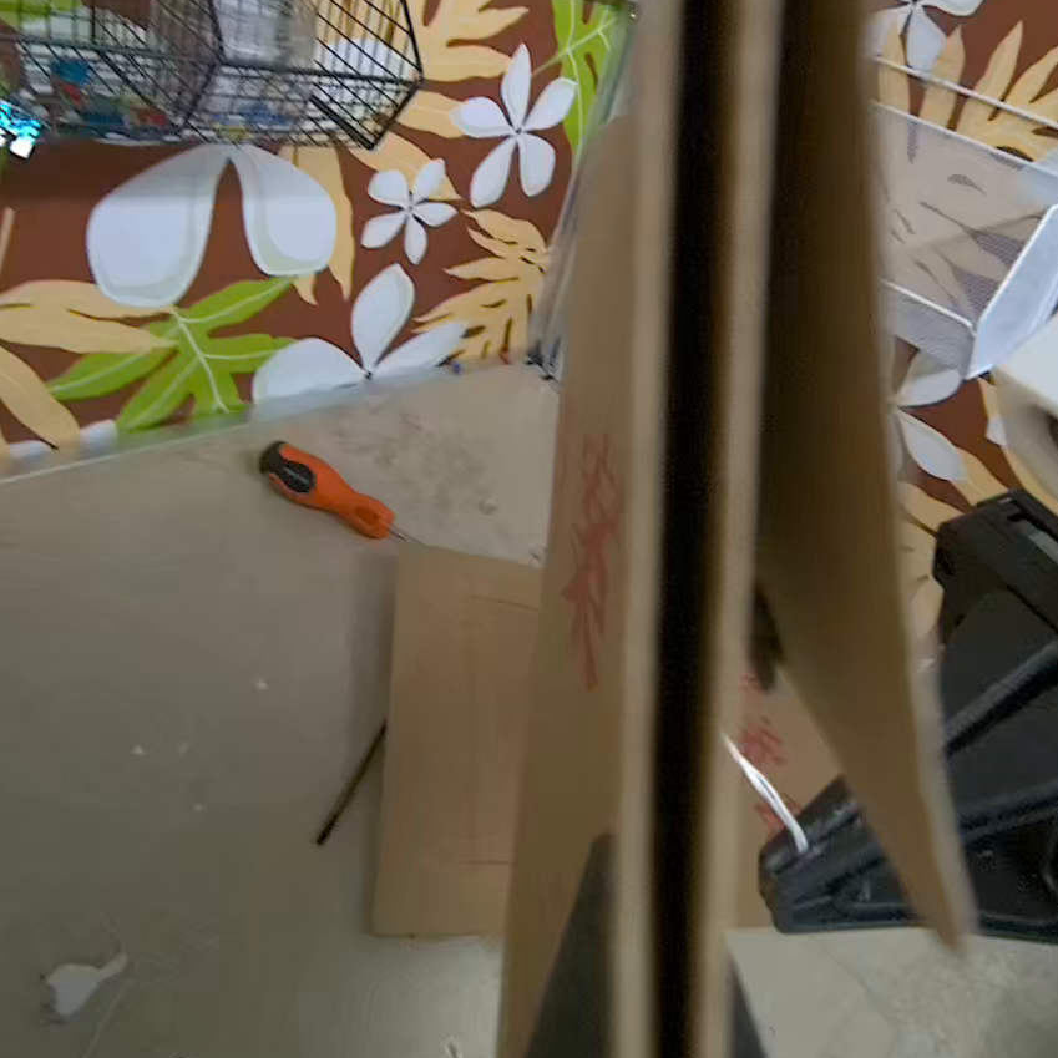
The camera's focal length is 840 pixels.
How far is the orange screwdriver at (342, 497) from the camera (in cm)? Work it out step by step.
Actual span ≈ 11.2 cm
Edge pixels: (258, 456), (393, 523)
Span in pixels = sqrt((393 - 258)^2 + (523 - 456)^2) = 151 px
Distance = focal length * actual span / span in pixels = 840 * 11.2 / 151 = 62.3 cm
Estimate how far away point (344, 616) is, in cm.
57.5
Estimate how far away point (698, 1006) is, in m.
0.07
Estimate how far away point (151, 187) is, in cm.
58.2
